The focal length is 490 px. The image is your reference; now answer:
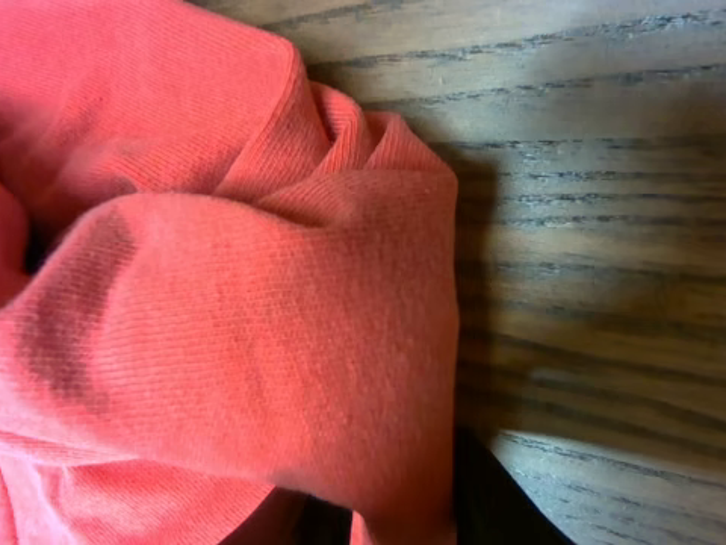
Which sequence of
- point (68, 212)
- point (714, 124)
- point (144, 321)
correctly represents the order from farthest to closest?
point (68, 212), point (144, 321), point (714, 124)

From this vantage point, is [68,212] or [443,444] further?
[68,212]

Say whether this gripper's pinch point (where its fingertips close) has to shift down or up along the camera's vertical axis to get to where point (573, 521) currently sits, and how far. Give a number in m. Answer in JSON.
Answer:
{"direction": "down", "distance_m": 0.017}

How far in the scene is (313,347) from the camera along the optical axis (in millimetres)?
77

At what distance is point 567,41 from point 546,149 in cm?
1.7

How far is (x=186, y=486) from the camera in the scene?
4.59 inches

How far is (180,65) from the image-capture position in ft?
0.34

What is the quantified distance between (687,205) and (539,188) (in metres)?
0.02

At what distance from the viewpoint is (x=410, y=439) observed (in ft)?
0.25

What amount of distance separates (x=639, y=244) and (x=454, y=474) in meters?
0.05

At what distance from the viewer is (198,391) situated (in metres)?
0.09

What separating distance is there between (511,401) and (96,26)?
120 millimetres

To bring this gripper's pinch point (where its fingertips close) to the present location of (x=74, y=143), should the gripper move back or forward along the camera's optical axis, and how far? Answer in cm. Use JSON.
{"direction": "forward", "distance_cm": 2.3}

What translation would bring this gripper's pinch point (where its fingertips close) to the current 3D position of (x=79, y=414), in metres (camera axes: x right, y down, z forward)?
(-0.061, -0.007, 0.004)

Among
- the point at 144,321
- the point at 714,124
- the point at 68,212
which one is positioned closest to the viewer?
the point at 714,124

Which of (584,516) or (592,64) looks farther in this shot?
(584,516)

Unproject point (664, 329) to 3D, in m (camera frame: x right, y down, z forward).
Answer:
(0.053, 0.010, 0.082)

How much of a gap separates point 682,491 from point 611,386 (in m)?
0.02

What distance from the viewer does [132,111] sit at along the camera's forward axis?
11.0 centimetres

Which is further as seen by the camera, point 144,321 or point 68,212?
point 68,212

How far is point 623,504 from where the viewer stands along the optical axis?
0.306 ft

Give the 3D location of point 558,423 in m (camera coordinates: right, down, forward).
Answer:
(0.039, 0.030, 0.095)

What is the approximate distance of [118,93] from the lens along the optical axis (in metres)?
0.11

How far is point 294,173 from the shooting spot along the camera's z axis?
0.09m

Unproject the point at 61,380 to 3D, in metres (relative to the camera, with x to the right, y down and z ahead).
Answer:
(-0.058, 0.021, 0.099)

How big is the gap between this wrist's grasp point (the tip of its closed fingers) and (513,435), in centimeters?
2.5
